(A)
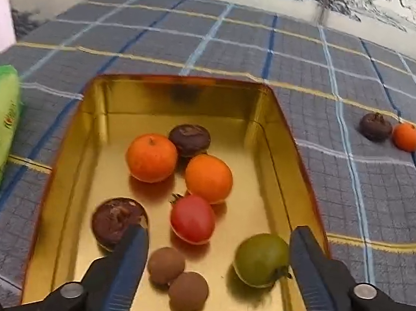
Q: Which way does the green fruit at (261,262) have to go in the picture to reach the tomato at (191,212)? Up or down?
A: up
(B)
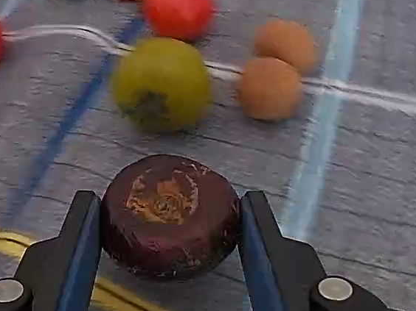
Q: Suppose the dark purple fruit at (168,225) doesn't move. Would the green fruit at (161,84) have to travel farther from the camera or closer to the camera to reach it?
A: closer
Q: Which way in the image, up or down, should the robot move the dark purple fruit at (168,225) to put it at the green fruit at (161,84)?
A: up
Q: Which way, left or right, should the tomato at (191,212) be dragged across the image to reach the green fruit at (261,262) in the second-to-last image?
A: right
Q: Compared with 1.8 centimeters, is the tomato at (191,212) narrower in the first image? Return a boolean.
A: False
